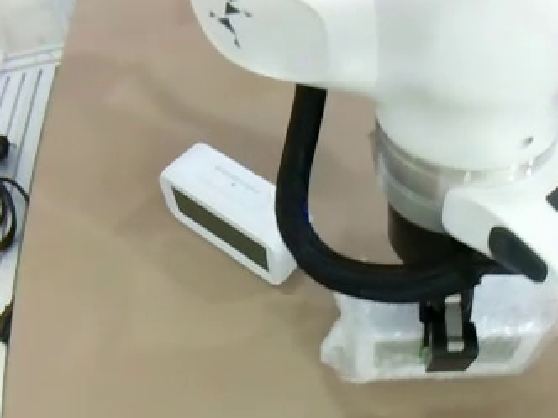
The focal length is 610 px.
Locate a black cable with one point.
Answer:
[294,202]

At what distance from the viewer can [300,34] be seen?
22.6 centimetres

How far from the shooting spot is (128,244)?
56.9cm

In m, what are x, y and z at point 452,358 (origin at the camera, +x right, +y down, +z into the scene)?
(0.101, 0.086, 0.339)

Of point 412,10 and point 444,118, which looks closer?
point 412,10

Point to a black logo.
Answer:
[231,12]

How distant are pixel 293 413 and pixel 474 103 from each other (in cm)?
32.3

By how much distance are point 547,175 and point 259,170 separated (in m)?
0.374

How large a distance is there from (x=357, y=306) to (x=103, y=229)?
28.2 centimetres

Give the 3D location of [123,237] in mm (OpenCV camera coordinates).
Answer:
(-149, 25, 575)

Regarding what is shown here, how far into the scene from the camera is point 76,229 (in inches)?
23.08

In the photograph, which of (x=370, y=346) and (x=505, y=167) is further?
(x=370, y=346)

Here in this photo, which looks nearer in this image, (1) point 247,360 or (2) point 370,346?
(2) point 370,346

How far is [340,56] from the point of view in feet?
0.735

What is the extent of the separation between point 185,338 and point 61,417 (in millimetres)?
129

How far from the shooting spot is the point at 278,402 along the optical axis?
1.544 feet

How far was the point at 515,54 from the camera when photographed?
0.203 metres

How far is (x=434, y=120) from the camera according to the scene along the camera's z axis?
0.236 m

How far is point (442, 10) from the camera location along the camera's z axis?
0.197 meters
